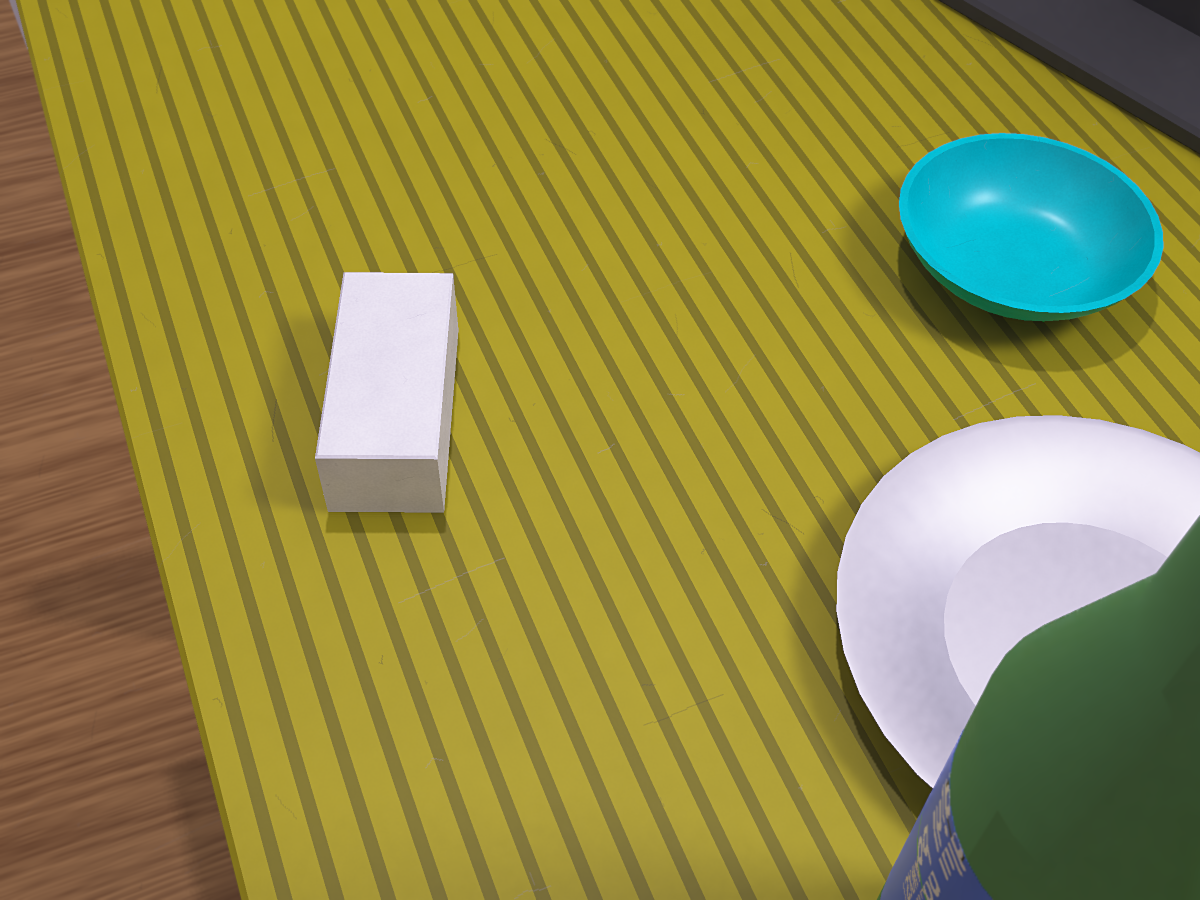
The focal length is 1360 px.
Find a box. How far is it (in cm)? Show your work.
Pixel: (389, 394)
Edges: (326, 387), (452, 397)
Apparent size = √((452 - 326)² + (397 - 387)²) = 126 px
True size ≈ 3.9 cm
Distance from the camera = focal length × true size / apparent size = 1360 × 3.9 / 126 = 42.1 cm
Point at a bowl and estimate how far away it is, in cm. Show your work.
Pixel: (1029, 226)
Edges: (903, 227), (1160, 227)
Apparent size = 1160 - 903 = 257 px
True size ≈ 9.2 cm
Distance from the camera = focal length × true size / apparent size = 1360 × 9.2 / 257 = 48.7 cm
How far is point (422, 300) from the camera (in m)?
0.447
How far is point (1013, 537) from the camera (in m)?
0.424
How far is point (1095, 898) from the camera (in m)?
0.218
